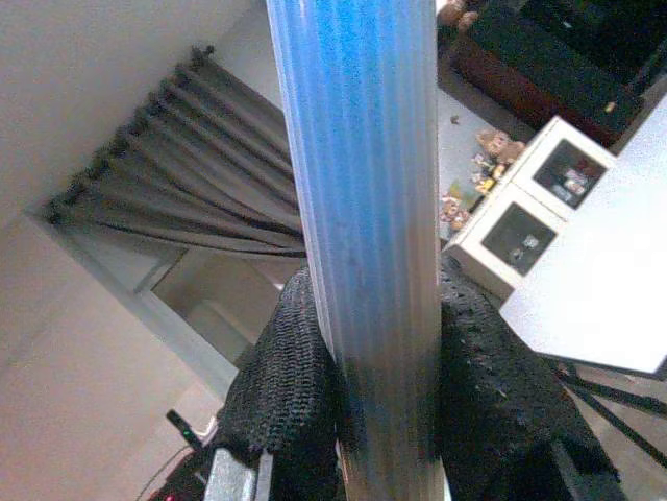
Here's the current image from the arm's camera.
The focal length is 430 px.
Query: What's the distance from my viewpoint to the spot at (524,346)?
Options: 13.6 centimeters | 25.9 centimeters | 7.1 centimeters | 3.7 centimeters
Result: 7.1 centimeters
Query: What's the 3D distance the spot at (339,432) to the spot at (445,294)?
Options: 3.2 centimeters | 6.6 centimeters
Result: 3.2 centimeters
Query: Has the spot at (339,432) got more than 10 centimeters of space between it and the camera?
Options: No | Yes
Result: No
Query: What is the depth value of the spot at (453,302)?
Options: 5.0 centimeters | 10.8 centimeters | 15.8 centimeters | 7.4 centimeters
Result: 7.4 centimeters
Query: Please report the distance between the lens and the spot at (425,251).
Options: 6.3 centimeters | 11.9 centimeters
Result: 6.3 centimeters
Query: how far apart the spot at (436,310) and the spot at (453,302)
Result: 1.0 centimeters
